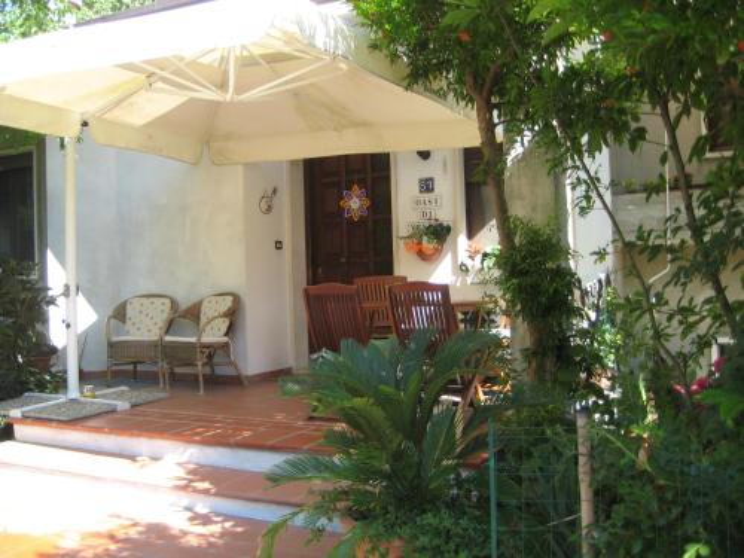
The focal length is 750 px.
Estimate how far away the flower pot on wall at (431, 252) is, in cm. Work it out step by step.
Edge pixels: (416, 252), (441, 252)
True size ≈ 24.2 cm
Apparent size = 441 − 416 = 25 px
Depth = focal length × true size / apparent size = 750 × 24.2 / 25 = 726.0 cm
